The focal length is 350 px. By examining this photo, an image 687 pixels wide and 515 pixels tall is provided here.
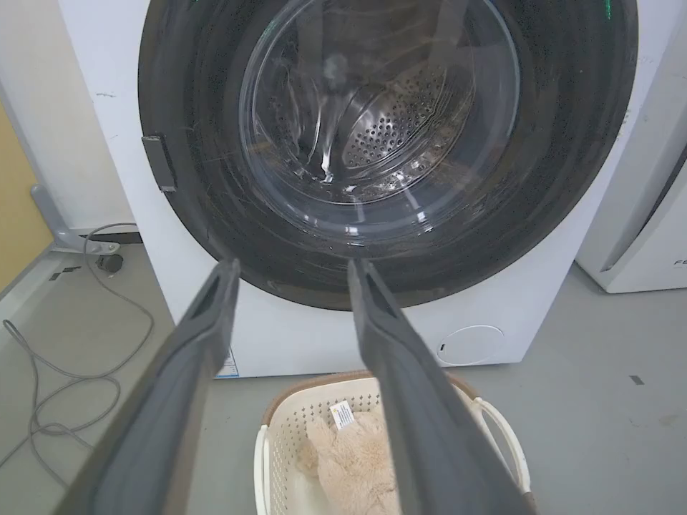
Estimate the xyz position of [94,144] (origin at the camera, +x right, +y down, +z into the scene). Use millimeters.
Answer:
(-668, -302, 844)

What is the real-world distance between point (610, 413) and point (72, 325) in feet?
3.724

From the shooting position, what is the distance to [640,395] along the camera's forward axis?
67.0 cm

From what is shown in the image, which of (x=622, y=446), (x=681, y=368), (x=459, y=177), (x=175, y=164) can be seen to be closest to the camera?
(x=175, y=164)

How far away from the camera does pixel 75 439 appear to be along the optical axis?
1.861 feet

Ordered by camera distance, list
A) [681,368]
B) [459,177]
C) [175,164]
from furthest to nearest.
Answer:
[681,368] > [459,177] > [175,164]

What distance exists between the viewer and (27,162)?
815 mm

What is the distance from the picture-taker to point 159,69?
11.81 inches

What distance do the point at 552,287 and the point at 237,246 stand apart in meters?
0.475

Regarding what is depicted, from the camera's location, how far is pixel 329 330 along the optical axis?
57.8 centimetres

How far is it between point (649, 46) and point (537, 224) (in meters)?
0.207

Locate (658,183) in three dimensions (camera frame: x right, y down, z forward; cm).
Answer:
(60.6, -14.3, 71.8)

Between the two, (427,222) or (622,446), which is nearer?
(427,222)

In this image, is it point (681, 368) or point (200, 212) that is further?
point (681, 368)

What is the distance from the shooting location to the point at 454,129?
45.3 centimetres

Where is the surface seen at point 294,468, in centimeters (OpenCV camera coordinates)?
(-7.4, 31.3, 51.5)

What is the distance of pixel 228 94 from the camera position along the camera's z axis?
0.354 m

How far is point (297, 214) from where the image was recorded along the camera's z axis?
46.7 cm

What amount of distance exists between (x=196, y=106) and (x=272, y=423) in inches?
15.84

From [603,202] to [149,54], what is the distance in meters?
0.944

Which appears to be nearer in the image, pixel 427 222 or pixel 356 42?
pixel 356 42

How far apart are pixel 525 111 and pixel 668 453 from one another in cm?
59.6

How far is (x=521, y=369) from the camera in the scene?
0.713 metres
